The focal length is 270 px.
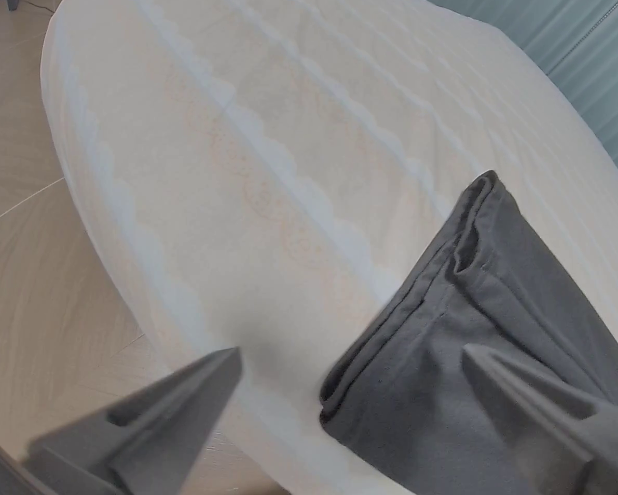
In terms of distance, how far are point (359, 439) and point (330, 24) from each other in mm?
329

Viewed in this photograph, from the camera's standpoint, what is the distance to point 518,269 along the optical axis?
144 mm

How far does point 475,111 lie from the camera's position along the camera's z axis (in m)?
0.240

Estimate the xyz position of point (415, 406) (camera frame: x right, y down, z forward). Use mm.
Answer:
(45, 71, 104)

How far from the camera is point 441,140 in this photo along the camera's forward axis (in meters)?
0.191

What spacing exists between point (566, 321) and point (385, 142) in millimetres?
196

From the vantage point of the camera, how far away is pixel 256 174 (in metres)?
0.130

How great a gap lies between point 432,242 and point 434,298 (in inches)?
1.48

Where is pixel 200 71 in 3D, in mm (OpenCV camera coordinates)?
(-72, -107, 145)

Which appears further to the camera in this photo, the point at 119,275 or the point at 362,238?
the point at 362,238

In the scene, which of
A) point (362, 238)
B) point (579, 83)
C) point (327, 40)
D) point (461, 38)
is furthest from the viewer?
point (579, 83)

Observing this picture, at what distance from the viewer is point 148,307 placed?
10.2 cm

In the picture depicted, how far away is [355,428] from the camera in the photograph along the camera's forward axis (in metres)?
0.099

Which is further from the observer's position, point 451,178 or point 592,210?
point 592,210

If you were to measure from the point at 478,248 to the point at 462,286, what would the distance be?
1.06 inches

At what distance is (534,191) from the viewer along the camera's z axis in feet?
0.721

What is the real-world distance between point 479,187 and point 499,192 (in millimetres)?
15

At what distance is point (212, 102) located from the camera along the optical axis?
138 millimetres

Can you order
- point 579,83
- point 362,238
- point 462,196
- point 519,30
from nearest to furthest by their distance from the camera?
point 362,238 < point 462,196 < point 579,83 < point 519,30

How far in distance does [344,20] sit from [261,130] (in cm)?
21.7

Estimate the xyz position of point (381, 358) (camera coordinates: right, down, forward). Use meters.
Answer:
(0.029, 0.047, 0.108)

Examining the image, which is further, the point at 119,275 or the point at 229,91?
the point at 229,91

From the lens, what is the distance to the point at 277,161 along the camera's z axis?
13.6 centimetres
